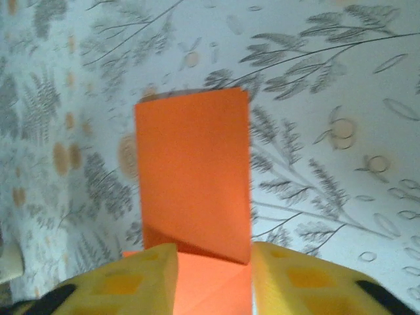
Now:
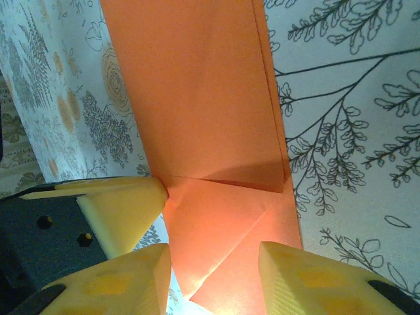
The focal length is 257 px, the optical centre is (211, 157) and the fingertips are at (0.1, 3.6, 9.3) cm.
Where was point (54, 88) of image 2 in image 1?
[54, 135]
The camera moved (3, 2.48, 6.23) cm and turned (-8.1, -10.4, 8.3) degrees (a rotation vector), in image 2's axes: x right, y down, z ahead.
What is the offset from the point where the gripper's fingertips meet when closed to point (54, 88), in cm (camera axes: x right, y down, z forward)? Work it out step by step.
Same point in image 1: (54, 135)
Lens distortion: small
With the camera's turn undone = (54, 135) rotated by (8.1, 10.4, -8.3) degrees = (106, 120)
Disparity in x = 106 − 54 = 52 px
Pixels from centre = 106 − 211 = -105 px
Depth = (focal length × move right − pixels from centre × move ahead) / disparity = (257 × 3 − (-105) × 6.23) / 52 = (771 − (-654.15)) / 52 = 1425.15 / 52 = 27.4 cm
Right of the camera ≈ -17.1 cm
Down from the camera ≈ -7.4 cm
Offset = (right, down, depth) − fingertips = (-17.1, -7.4, 27.4) − (0.1, 3.6, 9.3) = (-17.2, -11.0, 18.1) cm
Between the fingers? no
